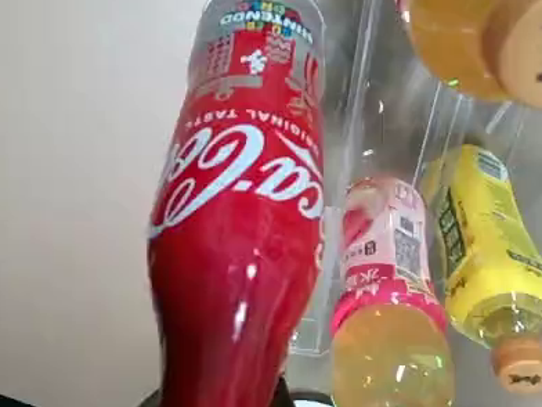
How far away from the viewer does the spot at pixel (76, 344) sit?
Maybe 68.6 centimeters.
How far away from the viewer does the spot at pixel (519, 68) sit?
Maybe 13.1 centimeters.
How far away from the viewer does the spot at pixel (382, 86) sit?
Maybe 44.4 centimeters.
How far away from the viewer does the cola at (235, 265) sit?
Maybe 13.3 centimeters.
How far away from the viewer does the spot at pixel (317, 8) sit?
Maybe 22.0 centimeters.
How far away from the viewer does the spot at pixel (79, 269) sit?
Maybe 61.0 centimeters.
